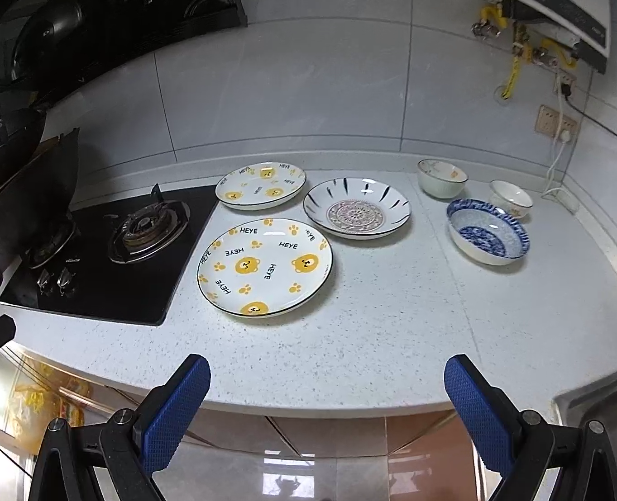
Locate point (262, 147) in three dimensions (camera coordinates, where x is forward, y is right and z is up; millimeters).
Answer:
(611, -107, 241)

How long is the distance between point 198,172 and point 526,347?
29.40 inches

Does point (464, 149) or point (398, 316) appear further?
point (464, 149)

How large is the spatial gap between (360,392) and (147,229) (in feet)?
1.48

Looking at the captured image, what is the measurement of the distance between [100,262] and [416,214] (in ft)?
2.01

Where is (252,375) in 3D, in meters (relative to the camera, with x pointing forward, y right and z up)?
(0.275, -0.062, -0.134)

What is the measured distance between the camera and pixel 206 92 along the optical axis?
516mm

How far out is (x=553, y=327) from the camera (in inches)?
11.00

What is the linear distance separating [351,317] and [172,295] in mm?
254

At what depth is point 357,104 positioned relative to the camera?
0.53 meters

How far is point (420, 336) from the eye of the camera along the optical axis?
29.8 centimetres

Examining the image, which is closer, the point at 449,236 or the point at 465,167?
the point at 449,236

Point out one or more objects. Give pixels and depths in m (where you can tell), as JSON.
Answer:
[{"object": "steel sink", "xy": [616, 420]}, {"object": "blue-patterned bowl", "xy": [487, 238], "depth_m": 0.423}, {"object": "smaller bear plate", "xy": [260, 185], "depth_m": 0.576}, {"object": "small white bowl", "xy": [510, 197]}, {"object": "speckled white worktop", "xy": [367, 343], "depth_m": 0.298}, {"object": "pale bowl", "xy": [441, 179]}]

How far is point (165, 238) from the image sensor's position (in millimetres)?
459

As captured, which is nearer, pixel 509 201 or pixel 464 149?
pixel 509 201

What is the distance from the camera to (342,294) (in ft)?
1.16

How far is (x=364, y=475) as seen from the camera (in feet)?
2.28

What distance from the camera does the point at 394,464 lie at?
0.62 metres
